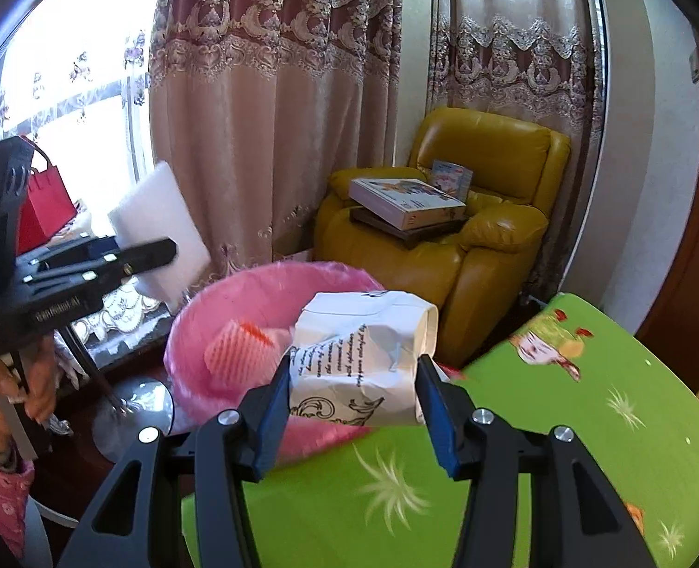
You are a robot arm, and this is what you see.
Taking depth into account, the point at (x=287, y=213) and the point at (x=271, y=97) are 22.4 inches apart.
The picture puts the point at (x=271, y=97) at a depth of 36.5 inches.
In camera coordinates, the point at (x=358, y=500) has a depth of 6.6 inches.
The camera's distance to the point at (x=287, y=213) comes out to 52.4 inches.
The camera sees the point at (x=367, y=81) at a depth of 47.2 inches.
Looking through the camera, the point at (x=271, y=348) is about 13.3 inches away.
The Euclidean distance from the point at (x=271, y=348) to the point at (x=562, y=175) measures 57.9 inches.
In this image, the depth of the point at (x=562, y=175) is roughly 41.0 inches.
